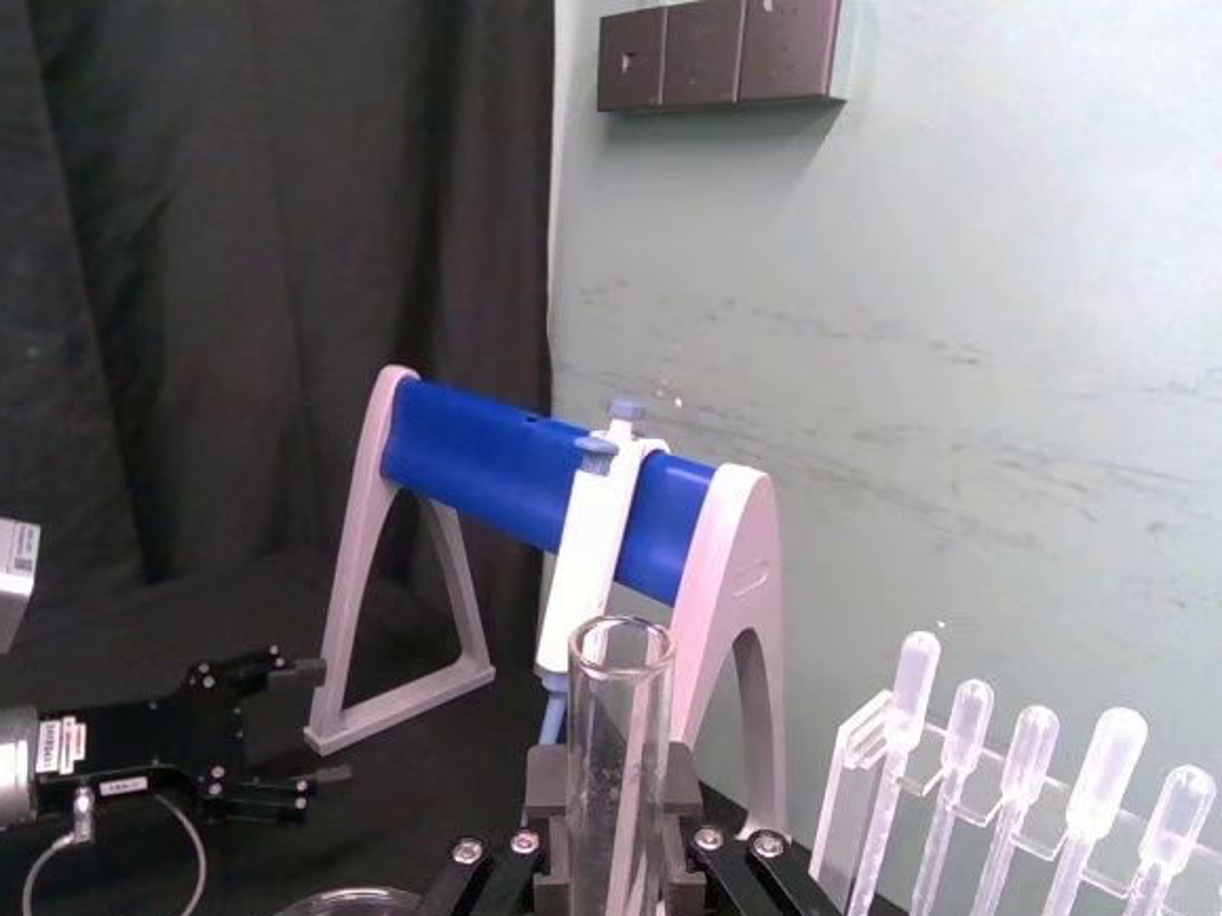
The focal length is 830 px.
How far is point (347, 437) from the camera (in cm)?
95.2
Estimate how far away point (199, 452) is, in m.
0.86
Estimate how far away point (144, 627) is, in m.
0.78
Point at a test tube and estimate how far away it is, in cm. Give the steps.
Position in the image: (619, 653)
Edges: (569, 778), (664, 779)
Span in the image = √((664 - 569)² + (779 - 778)²) = 95 px
Physical span ≈ 1.6 cm
Distance = focal length · physical span / span in the image = 830 · 1.6 / 95 = 14.0 cm
